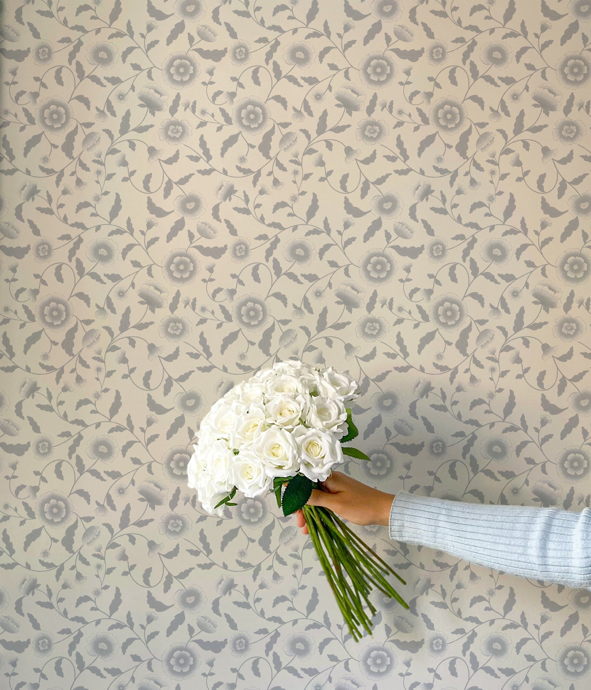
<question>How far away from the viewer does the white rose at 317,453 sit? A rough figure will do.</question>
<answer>103 cm.</answer>
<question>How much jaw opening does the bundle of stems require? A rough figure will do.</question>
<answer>8 cm.</answer>
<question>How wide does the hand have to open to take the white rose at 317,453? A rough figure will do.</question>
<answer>7 cm.</answer>
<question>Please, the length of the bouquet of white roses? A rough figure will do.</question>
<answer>38 cm.</answer>
